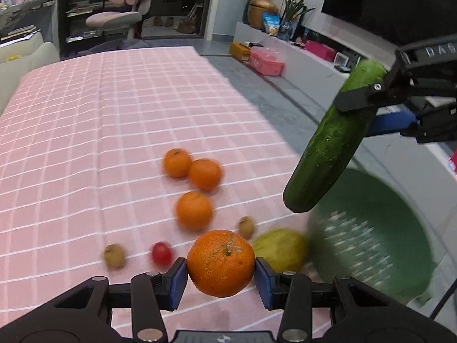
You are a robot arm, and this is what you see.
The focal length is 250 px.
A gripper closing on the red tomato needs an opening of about 2.2 centimetres.
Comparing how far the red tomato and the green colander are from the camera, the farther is the green colander.
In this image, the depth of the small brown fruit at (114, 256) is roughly 23.2 centimetres.
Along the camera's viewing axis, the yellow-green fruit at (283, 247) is 22.9 centimetres out.
